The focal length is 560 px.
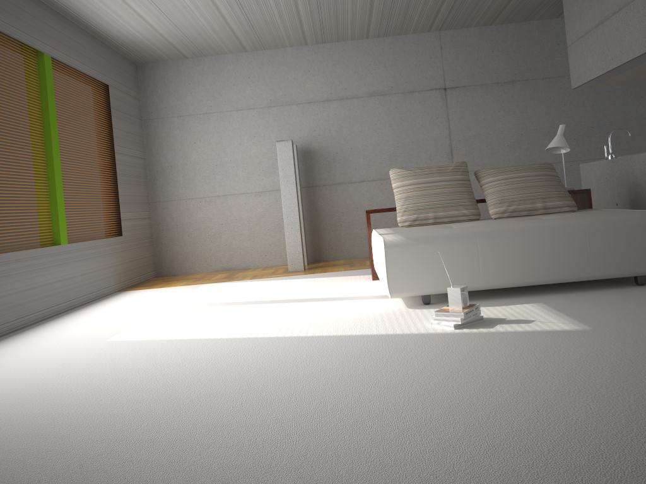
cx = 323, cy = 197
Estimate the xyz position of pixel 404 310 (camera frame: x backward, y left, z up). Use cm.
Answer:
(-400, -58, -81)

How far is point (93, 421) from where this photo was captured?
2329 millimetres

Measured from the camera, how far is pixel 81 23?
6373 mm

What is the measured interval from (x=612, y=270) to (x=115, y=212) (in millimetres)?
5984

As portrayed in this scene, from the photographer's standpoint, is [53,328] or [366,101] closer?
[53,328]

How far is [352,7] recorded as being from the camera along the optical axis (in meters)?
6.72

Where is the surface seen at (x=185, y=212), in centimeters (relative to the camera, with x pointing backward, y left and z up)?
(-815, 200, -22)

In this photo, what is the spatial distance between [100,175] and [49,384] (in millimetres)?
4595

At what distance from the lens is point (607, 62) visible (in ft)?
20.0

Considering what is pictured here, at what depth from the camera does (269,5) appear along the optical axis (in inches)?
251

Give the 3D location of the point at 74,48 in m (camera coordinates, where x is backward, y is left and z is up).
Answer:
(-6.25, 2.79, 1.67)

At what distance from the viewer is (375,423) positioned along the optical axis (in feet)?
6.61

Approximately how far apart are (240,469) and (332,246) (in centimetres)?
631

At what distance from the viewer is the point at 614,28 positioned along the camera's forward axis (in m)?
5.85

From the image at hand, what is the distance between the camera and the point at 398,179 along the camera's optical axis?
5583 mm

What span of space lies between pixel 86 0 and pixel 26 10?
0.63 metres

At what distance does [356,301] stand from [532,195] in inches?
79.0

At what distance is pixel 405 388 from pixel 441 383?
160 mm

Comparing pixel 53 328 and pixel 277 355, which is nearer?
pixel 277 355

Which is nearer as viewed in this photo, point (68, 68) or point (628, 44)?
point (628, 44)

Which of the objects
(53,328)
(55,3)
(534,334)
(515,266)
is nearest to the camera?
(534,334)

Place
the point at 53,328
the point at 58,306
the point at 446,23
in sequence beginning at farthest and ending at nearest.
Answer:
1. the point at 446,23
2. the point at 58,306
3. the point at 53,328

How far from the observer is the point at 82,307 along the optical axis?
224 inches
